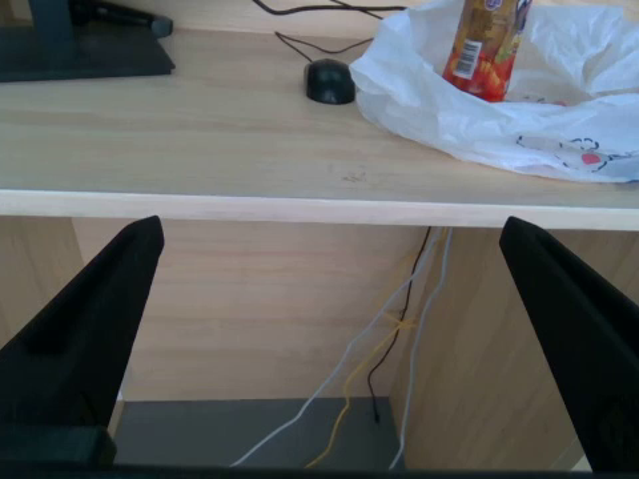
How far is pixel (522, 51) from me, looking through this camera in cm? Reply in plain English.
The camera sees pixel (522, 51) at a depth of 44.3 cm.
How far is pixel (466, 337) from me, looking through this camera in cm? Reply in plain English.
The camera sees pixel (466, 337) at a depth of 78.6 cm.
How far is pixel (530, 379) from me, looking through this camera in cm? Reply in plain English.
The camera sees pixel (530, 379) at a depth of 62.3 cm.
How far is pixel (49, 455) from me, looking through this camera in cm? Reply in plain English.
The camera sees pixel (49, 455) at a depth of 6.0 cm.
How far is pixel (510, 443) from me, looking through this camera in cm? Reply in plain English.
The camera sees pixel (510, 443) at a depth of 66.7 cm.
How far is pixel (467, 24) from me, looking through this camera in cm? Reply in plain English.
The camera sees pixel (467, 24) at a depth of 41.3 cm.
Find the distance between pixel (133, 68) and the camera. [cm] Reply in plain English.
The range from the camera to pixel (133, 68) is 44.4 cm.
